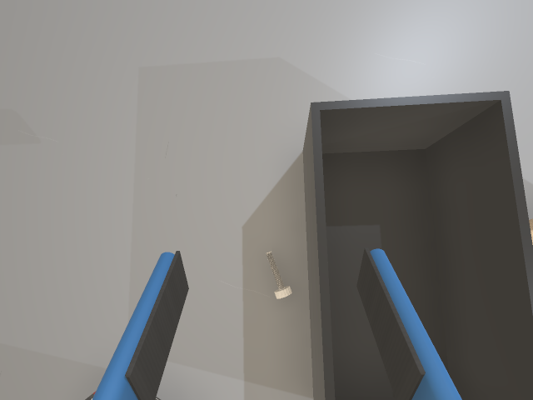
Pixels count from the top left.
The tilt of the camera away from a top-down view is 9°.
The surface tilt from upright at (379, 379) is 90°.
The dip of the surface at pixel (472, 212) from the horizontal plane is 90°.
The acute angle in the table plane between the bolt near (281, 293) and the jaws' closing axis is 70°.
